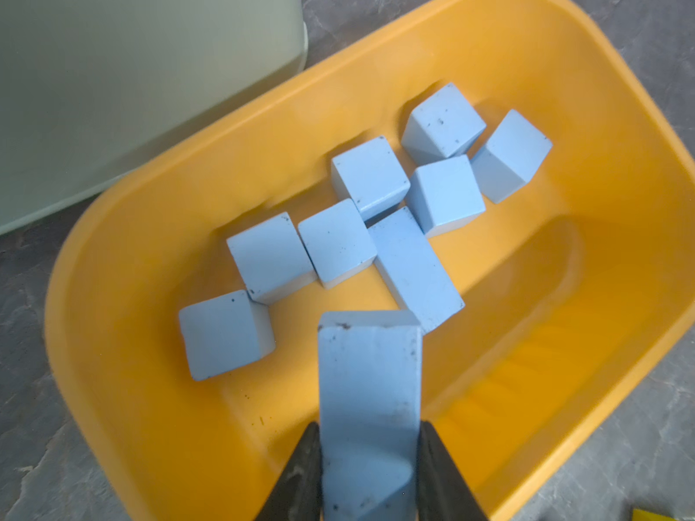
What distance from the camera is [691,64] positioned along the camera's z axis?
0.670 ft

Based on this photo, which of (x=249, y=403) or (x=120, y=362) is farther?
(x=249, y=403)

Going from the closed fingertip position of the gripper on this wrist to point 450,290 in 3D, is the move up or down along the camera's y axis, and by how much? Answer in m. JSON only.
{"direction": "up", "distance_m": 0.036}

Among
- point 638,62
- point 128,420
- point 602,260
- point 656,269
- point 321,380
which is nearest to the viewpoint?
point 321,380

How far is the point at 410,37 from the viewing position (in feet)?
0.39

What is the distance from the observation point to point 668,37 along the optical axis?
20.6cm

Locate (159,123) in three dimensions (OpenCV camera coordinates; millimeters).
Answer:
(-81, -56, 134)

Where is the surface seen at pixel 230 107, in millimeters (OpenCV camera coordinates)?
(-56, -70, 147)

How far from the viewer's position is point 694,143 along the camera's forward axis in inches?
7.69

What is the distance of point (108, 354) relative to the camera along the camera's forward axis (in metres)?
0.11

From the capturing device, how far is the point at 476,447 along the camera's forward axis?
0.403 feet

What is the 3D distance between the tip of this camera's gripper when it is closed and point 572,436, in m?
0.08

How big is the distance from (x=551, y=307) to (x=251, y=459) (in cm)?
18.4

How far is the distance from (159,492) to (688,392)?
292 mm

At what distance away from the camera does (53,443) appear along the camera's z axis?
15.2 centimetres

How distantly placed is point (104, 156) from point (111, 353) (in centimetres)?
7.9

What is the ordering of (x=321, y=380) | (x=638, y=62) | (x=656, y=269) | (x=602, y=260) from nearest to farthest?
(x=321, y=380)
(x=656, y=269)
(x=602, y=260)
(x=638, y=62)

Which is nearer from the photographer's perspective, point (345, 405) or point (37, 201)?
point (345, 405)

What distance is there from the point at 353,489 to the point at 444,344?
0.322 ft

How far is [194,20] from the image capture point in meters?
0.11

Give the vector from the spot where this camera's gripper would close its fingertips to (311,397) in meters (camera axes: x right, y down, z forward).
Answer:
(-0.026, 0.017, 0.062)

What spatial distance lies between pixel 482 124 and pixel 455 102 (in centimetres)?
1.8

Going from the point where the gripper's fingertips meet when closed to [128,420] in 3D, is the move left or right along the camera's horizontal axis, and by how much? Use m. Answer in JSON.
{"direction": "left", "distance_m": 0.083}

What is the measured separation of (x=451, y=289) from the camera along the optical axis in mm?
152

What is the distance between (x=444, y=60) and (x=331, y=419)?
0.16 meters

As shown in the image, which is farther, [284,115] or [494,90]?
[494,90]

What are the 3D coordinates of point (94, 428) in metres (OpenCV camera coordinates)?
(-0.078, 0.049, 0.096)
